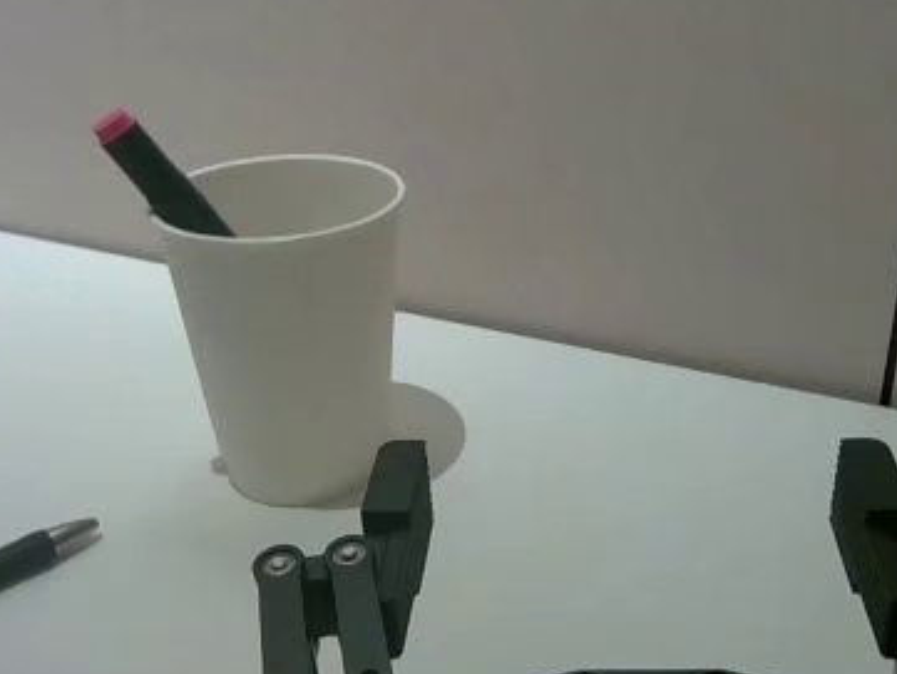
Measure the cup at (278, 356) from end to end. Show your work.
Actual span ≈ 13.2 cm
Edge pixels: (278, 155), (278, 503)
Apparent span = 503 - 155 = 348 px
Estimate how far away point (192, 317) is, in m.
0.326
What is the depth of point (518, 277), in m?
0.488
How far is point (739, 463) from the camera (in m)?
0.395
